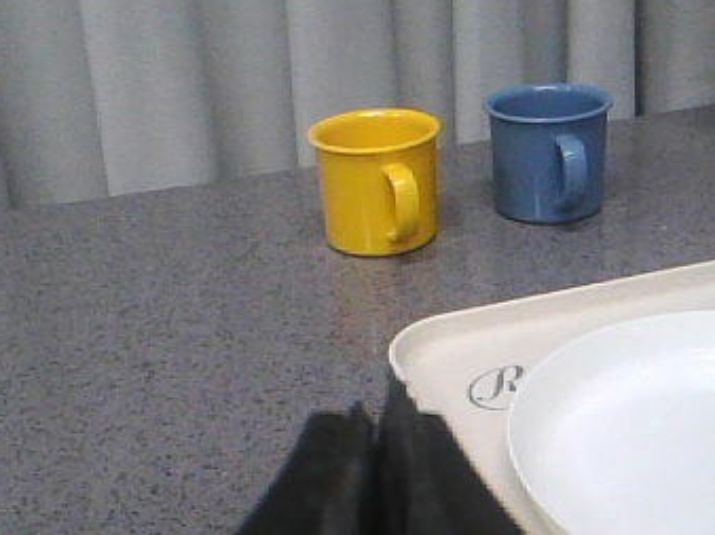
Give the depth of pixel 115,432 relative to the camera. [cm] 45.8 cm
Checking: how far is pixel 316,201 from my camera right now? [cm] 70.6 cm
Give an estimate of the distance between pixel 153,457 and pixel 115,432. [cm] 3.0 cm
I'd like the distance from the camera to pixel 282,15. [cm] 73.8 cm
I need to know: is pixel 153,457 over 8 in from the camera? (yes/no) yes
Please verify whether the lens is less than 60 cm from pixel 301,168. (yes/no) no
